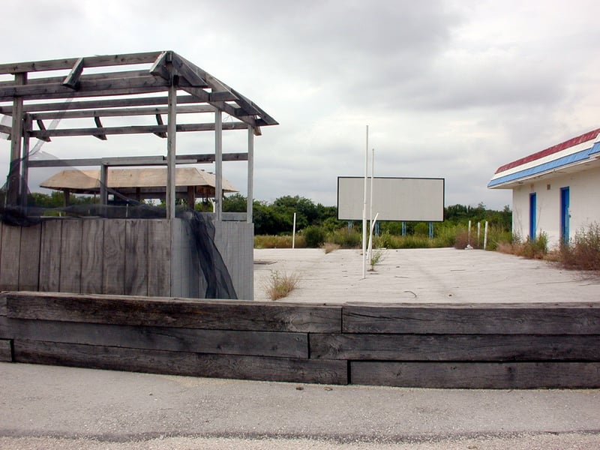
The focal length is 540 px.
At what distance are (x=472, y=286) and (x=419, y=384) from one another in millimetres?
7642

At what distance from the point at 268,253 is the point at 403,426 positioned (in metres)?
22.2

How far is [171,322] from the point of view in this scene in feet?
14.6

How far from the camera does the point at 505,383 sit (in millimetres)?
4109

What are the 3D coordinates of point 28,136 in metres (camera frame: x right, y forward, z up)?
(-3.66, 7.35, 1.20)

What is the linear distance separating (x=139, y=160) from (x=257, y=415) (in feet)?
20.7

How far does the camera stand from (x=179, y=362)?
4457 millimetres

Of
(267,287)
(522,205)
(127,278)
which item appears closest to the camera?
(127,278)

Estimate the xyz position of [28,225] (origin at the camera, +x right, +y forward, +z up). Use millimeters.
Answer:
(-2818, 5641, -4)

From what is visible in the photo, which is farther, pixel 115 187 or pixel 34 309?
pixel 115 187

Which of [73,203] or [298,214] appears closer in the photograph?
[73,203]

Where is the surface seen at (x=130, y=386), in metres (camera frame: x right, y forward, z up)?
(-1.33, 4.27, -1.27)

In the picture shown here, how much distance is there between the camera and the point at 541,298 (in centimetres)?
909

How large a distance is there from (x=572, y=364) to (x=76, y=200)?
4.97 meters

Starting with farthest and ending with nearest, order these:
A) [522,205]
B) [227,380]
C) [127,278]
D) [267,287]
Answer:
[522,205] → [267,287] → [127,278] → [227,380]

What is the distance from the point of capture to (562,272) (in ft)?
42.8

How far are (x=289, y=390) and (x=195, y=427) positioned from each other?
850 mm

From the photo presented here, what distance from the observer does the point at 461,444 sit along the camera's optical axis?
10.9ft

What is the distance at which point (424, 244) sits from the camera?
33875 mm

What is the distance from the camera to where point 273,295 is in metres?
9.79

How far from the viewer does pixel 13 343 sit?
16.0ft

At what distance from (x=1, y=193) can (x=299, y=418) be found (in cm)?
402

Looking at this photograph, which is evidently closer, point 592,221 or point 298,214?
point 592,221
